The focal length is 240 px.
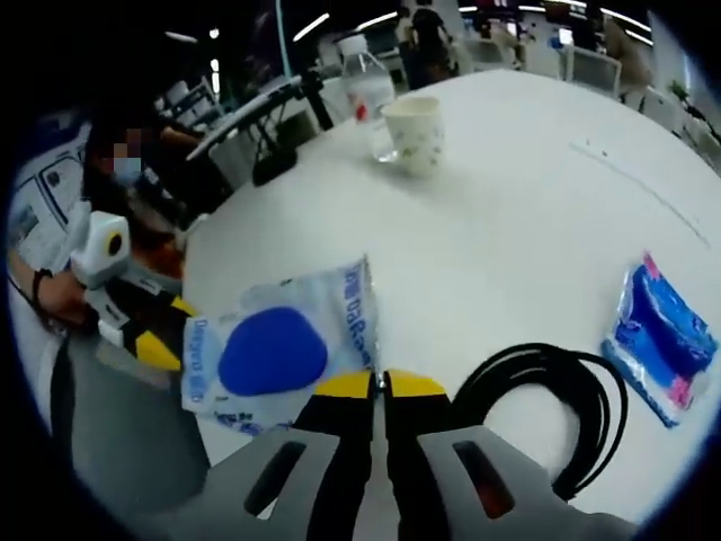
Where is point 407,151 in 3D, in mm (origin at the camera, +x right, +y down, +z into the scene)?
(39, -118, 228)

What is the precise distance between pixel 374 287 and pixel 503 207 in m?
0.137

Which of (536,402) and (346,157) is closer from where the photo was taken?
(536,402)

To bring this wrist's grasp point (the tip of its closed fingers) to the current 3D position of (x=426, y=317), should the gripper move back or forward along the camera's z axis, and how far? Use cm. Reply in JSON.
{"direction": "forward", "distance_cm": 2.7}

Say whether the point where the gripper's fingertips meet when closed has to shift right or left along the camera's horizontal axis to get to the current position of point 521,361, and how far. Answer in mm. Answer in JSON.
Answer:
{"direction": "right", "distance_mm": 76}

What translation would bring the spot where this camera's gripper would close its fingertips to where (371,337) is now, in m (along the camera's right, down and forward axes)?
(-0.011, -0.009, 0.022)

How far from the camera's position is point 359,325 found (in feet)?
0.517

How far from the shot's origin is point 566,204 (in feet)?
0.547

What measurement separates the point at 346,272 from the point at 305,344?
0.215 feet

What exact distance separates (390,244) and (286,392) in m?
0.145

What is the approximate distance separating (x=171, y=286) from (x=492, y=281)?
0.436m

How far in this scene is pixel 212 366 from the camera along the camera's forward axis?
0.170m

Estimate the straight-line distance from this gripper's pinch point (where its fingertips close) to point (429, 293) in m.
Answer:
0.060

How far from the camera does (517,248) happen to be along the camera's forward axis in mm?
161

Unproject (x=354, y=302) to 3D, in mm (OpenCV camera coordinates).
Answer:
(-11, 27, 169)

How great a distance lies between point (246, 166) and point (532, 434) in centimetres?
188.2

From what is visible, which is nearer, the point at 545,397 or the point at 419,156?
the point at 545,397

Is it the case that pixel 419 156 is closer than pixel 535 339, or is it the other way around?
pixel 535 339

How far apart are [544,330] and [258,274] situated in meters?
0.263

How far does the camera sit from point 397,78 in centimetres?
310.3

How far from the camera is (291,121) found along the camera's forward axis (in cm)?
156.9

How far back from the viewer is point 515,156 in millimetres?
230

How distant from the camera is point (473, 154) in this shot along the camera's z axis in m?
0.252

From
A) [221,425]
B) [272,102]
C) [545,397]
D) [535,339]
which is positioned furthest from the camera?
[272,102]

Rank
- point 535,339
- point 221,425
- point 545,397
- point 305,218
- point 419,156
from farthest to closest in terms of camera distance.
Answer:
1. point 305,218
2. point 419,156
3. point 221,425
4. point 535,339
5. point 545,397

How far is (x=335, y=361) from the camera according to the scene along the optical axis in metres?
0.151

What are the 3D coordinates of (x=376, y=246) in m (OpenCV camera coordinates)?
(0.006, -0.016, 0.208)
